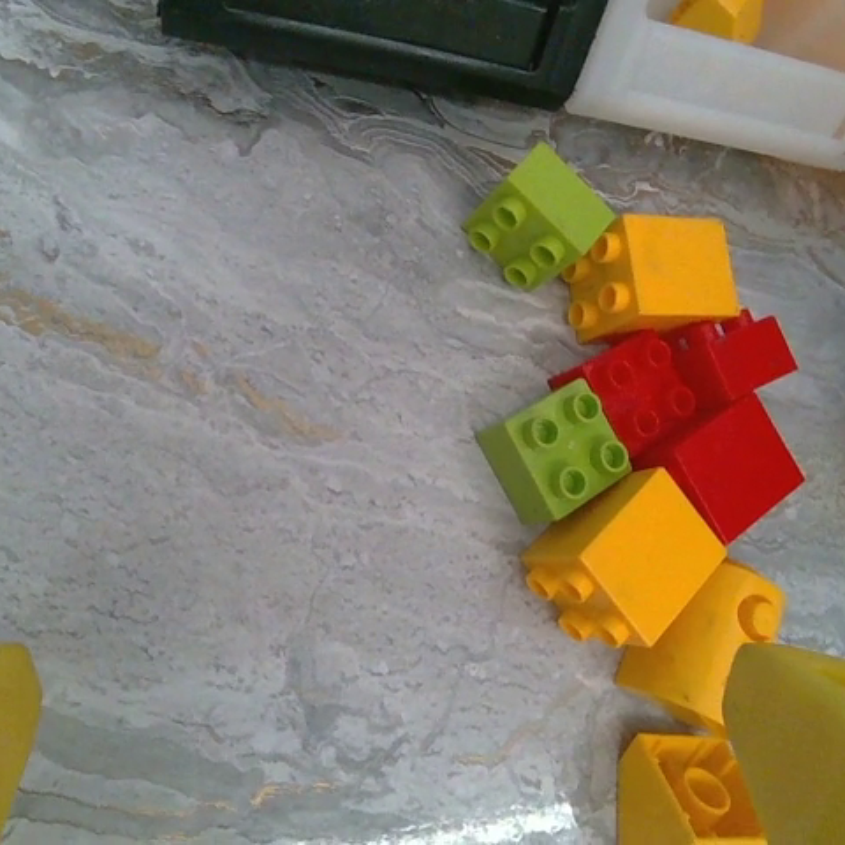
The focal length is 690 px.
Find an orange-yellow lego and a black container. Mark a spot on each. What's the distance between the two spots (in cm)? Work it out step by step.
Orange-yellow lego: pixel (622, 564), depth ≈ 18.2 cm
Black container: pixel (516, 51), depth ≈ 19.8 cm
Difference in the image plane ≈ 14.7 cm
Depth difference = 19.8 - 18.2 = 1.6 cm
Total distance = √(difference in the image plane² + depth difference²) = √(14.7² + 1.6²) = 14.8 cm
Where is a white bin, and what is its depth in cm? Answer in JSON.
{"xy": [814, 92], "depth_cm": 22.7}
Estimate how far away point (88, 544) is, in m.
0.173
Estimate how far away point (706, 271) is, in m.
0.211
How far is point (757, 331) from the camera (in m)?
0.213
